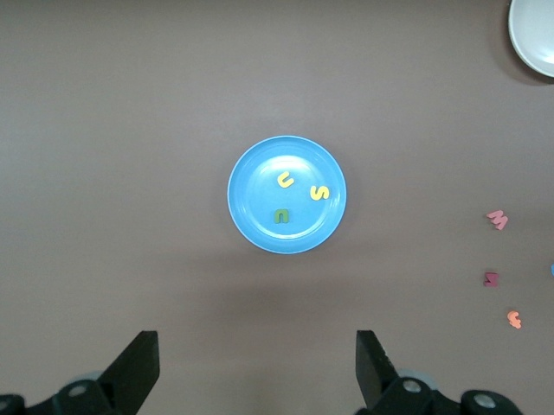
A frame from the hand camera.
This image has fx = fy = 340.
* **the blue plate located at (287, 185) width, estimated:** 20 cm
